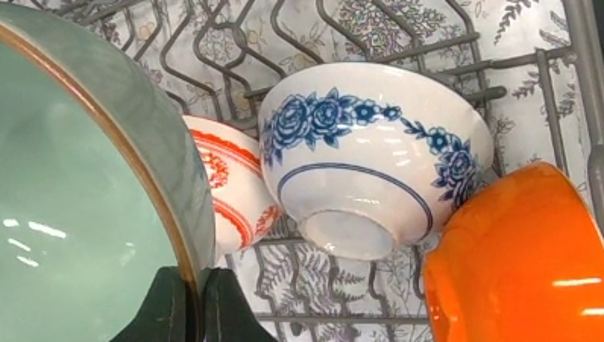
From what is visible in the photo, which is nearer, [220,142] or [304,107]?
[304,107]

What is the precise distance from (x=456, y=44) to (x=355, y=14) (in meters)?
0.060

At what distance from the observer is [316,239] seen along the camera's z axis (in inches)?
12.81

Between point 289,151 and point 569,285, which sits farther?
point 289,151

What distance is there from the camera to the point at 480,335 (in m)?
0.266

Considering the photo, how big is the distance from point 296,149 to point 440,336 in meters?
0.102

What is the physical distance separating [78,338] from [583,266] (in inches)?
7.10

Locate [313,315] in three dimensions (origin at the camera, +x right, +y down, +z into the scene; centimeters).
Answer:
(0.6, 9.9, 45.0)

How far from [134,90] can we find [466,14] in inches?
9.72

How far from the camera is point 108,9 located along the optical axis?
469 mm

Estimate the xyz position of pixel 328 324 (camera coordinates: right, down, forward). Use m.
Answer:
(0.017, 0.105, 0.450)

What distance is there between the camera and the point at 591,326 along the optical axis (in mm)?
248

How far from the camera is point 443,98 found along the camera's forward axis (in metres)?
0.299

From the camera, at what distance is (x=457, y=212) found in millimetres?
307

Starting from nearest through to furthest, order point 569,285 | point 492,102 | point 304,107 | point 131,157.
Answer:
point 131,157 → point 569,285 → point 304,107 → point 492,102

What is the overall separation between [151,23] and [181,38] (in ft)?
0.093

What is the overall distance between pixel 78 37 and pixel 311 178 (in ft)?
0.574

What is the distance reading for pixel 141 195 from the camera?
0.587 feet

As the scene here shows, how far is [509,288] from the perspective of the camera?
26.2 cm

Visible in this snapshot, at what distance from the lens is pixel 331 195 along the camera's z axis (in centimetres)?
30.4

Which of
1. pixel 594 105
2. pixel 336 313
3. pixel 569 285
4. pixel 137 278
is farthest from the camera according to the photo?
pixel 336 313

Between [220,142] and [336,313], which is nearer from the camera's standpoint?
[220,142]

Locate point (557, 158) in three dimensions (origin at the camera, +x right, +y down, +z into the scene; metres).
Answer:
(0.126, -0.006, 0.346)
